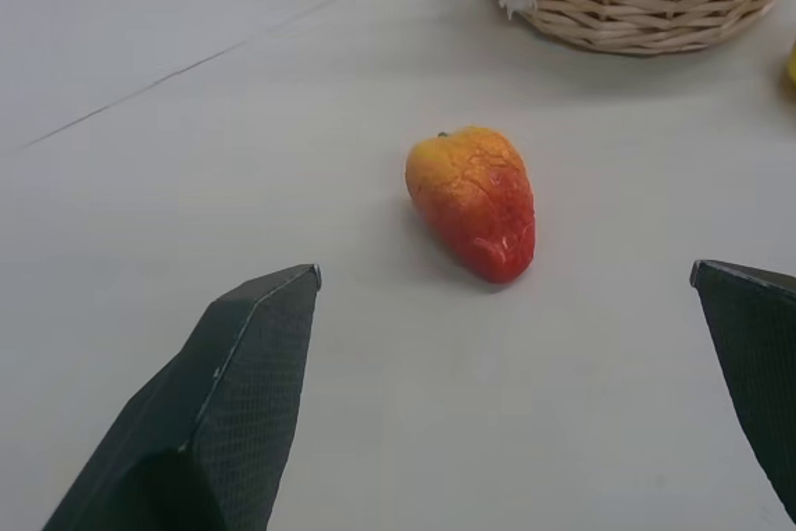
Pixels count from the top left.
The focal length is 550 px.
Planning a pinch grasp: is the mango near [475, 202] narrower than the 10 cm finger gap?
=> yep
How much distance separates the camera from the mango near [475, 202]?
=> about 0.230 m
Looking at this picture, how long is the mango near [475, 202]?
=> about 0.071 m
